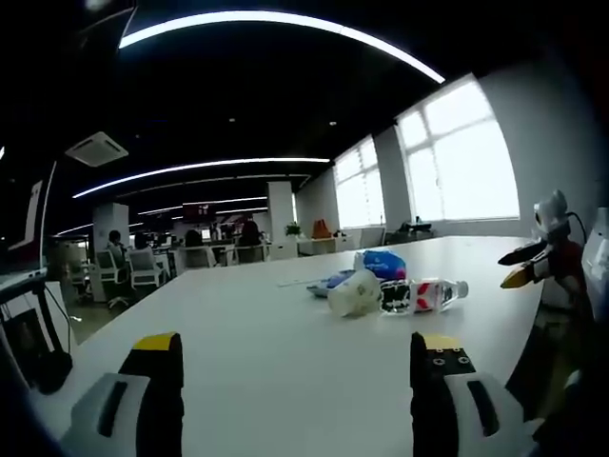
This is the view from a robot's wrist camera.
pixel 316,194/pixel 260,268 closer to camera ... pixel 260,268
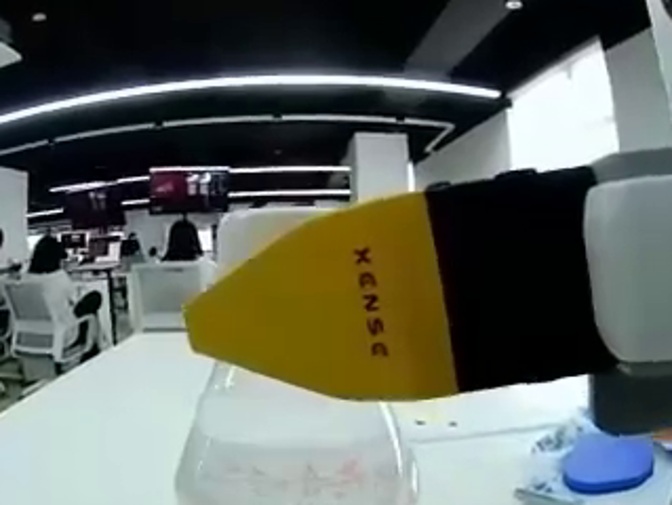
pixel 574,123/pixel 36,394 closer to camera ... pixel 36,394
